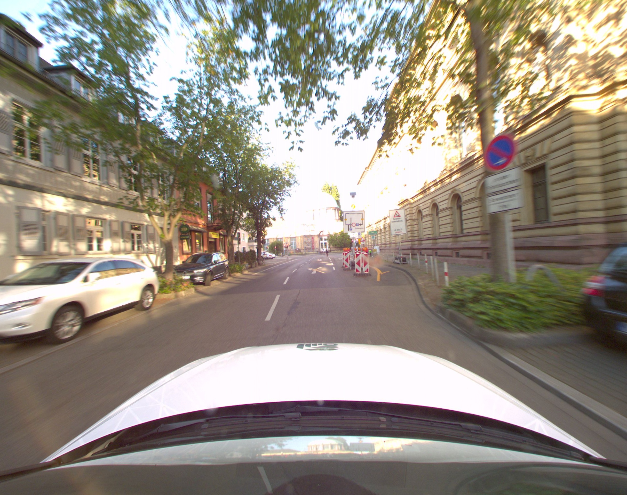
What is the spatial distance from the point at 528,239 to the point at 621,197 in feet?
8.84

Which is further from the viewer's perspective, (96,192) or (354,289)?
(96,192)

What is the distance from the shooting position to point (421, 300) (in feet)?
23.1

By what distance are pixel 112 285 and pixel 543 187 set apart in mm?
14719

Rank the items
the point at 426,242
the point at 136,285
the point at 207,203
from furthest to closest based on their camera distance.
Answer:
the point at 207,203
the point at 426,242
the point at 136,285

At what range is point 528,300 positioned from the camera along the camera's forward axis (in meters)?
3.90

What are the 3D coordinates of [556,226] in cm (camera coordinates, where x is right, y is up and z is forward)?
(840, 72, 864)

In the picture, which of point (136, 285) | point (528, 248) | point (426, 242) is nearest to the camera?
point (136, 285)

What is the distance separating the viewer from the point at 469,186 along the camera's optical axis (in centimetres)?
1412

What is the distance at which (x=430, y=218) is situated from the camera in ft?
64.3

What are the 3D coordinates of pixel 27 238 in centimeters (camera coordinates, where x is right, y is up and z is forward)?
(-1052, 31, 920)

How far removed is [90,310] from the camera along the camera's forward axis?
19.0 ft

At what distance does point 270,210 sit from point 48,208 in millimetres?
19326

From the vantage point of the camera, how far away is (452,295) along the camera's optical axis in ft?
15.3

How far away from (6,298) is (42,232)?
6.97 m

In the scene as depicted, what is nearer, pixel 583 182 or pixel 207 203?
pixel 583 182

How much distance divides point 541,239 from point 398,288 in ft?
18.0

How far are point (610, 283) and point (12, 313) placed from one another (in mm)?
9085

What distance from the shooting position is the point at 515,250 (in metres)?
10.4

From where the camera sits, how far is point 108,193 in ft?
42.3

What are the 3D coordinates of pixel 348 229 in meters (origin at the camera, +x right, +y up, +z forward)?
(2.59, 1.30, 18.66)

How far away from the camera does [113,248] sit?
42.5 feet

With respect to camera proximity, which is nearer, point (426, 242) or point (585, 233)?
point (585, 233)
